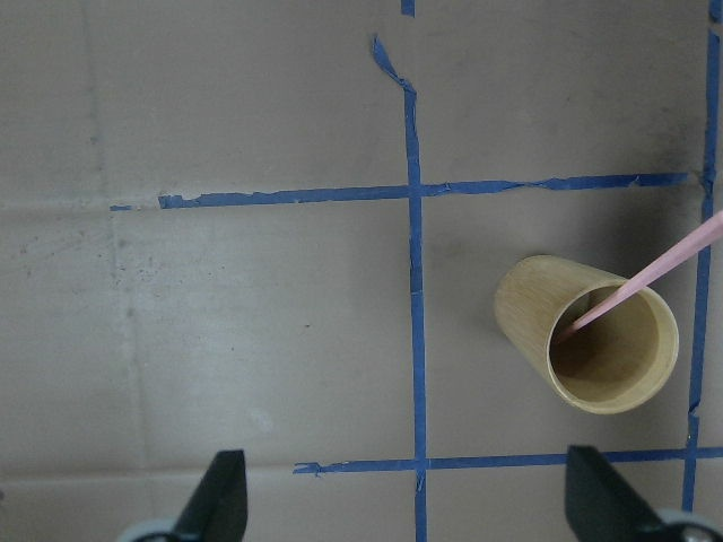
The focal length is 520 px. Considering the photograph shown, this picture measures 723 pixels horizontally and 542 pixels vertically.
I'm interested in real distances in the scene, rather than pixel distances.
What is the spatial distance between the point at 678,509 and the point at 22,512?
0.596 m

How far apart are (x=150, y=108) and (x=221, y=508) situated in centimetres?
37.4

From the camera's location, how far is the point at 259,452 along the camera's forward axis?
1.515 ft

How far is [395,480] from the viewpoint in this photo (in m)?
0.465

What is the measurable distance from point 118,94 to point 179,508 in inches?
14.26

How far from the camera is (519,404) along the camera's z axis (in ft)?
1.485

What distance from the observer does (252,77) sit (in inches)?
16.20

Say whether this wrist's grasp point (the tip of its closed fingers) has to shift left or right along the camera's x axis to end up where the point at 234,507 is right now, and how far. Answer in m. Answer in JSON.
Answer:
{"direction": "left", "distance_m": 0.045}

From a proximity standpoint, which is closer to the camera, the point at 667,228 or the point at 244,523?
the point at 244,523

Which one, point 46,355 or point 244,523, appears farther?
point 46,355

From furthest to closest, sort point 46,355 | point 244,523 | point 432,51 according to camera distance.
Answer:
point 46,355 → point 432,51 → point 244,523

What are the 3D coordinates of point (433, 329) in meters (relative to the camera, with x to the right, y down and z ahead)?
(0.055, 0.052, 0.443)

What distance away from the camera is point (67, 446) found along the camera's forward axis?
46.2 cm

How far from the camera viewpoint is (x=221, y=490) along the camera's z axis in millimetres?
122

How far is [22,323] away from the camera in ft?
1.460

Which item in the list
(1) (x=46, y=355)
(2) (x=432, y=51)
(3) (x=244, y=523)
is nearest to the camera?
(3) (x=244, y=523)

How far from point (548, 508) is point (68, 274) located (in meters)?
0.465

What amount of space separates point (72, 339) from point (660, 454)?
52.2 cm

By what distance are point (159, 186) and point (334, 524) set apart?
0.333 metres

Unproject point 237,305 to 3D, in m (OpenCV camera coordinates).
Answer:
(-0.110, 0.032, 0.441)

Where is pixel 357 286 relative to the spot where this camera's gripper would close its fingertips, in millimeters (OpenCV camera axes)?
(-20, -44, 278)

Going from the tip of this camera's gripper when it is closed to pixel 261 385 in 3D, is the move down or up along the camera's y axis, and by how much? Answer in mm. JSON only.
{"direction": "down", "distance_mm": 42}

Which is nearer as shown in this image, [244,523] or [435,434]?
[244,523]

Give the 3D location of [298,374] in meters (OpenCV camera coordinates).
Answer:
(-0.060, 0.092, 0.450)

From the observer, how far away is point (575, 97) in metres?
0.412

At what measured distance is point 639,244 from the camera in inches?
16.94

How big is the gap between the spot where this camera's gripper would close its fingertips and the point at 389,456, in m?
0.320
